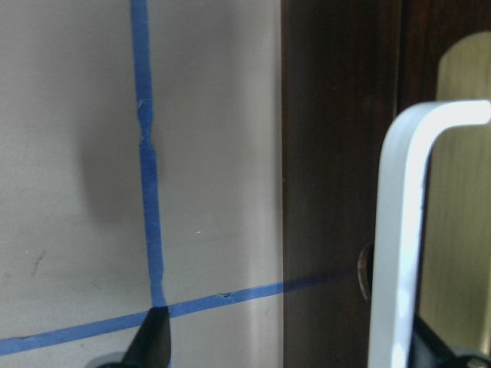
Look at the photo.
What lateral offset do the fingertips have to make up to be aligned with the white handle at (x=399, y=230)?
4.3 cm right
